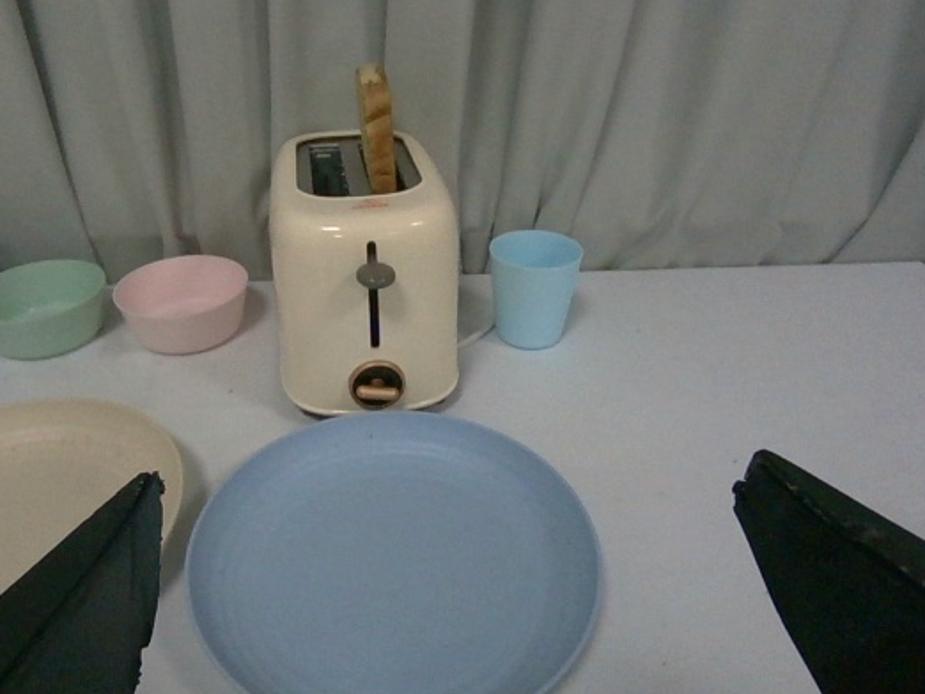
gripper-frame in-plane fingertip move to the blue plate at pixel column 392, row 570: Right by 0.3 in, then down by 10.1 in.
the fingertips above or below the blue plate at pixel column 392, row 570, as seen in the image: Above.
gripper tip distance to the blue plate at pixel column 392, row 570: 12.8 in.
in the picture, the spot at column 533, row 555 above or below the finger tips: Below.
